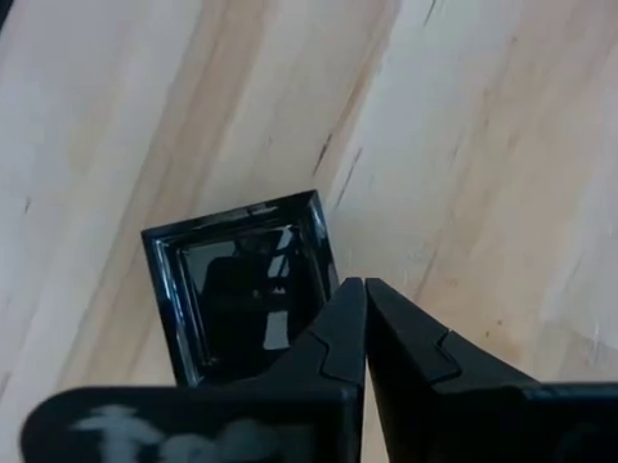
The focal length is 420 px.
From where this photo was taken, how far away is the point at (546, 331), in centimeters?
about 15.1 centimeters
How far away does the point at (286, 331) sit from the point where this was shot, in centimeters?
about 15.2 centimeters
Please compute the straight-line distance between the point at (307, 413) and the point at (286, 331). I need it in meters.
about 0.120 meters
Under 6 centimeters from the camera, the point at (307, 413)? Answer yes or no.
yes
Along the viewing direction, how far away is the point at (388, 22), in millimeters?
about 157 millimeters
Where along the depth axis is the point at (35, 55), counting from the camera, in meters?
about 0.166 meters
